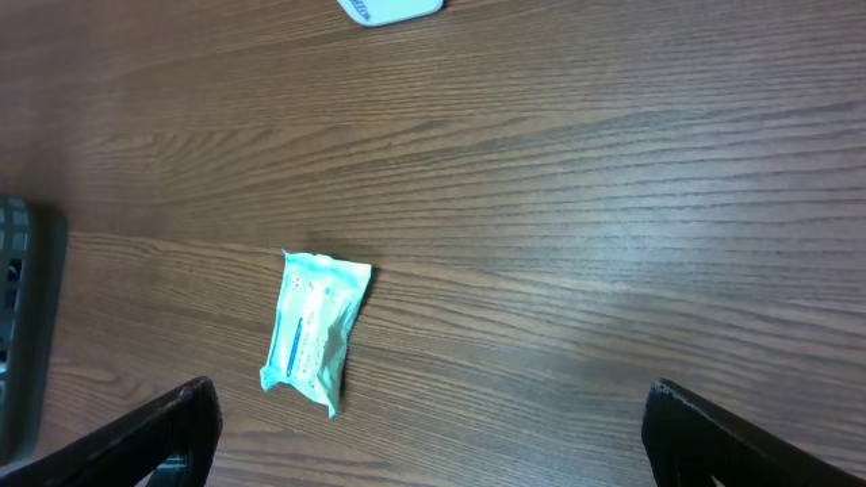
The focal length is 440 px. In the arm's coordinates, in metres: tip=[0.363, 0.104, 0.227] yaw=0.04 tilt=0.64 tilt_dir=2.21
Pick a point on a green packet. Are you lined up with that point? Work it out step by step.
Green packet: at (326, 282)
Going straight down, the gripper lands at: (559, 319)
Offset right in the picture ≈ -0.186 m
Offset up in the picture ≈ 0.024 m
Picture right, in the arm's axes = (cos(yaw), sin(yaw)) = (cos(0.04), sin(0.04)) = (0.999, 0.040)
Picture up, in the arm's axes = (-sin(yaw), cos(yaw)) = (-0.040, 0.999)
Move = offset right × picture right + offset up × picture up = -0.186 × (0.999, 0.040) + 0.024 × (-0.040, 0.999) = (-0.187, 0.017) m
New position = tip + move = (0.363, 0.104) + (-0.187, 0.017) = (0.176, 0.121) m
Length of the move = √((-0.187)² + 0.017²) = 0.188 m
Lined up (within 0.02 m)? 0.188 ≥ 0.02, so no
